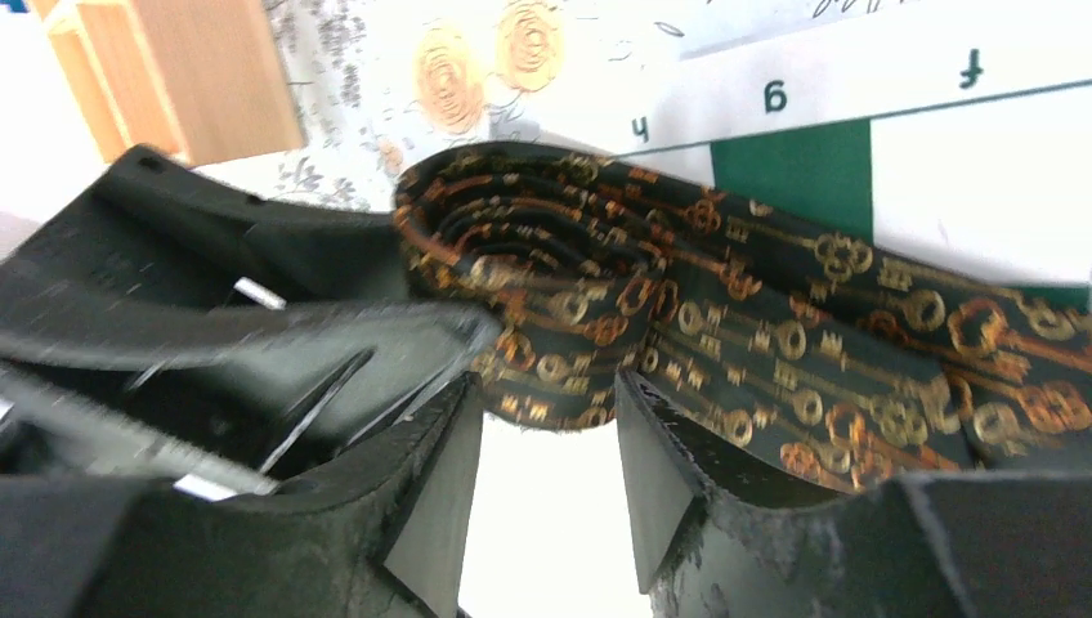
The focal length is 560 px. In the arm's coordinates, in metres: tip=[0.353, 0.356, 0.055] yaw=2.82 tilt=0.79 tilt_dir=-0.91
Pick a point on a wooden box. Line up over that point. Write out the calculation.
Wooden box: at (171, 70)
Going straight down, the gripper lands at: (569, 369)
Error right in the picture ≈ -0.197 m
Error up in the picture ≈ 0.072 m
Picture right, in the arm's axes = (cos(yaw), sin(yaw)) = (cos(2.82), sin(2.82)) = (-0.949, 0.316)
Picture up, in the arm's axes = (-sin(yaw), cos(yaw)) = (-0.316, -0.949)
Move = error right × picture right + error up × picture up = -0.197 × (-0.949, 0.316) + 0.072 × (-0.316, -0.949) = (0.164, -0.131) m
New position = tip + move = (0.353, 0.356) + (0.164, -0.131) = (0.517, 0.225) m
Distance to move = √(0.164² + (-0.131)²) = 0.210 m
Lined up before moving (within 0.02 m)? 0.210 ≥ 0.02, so no
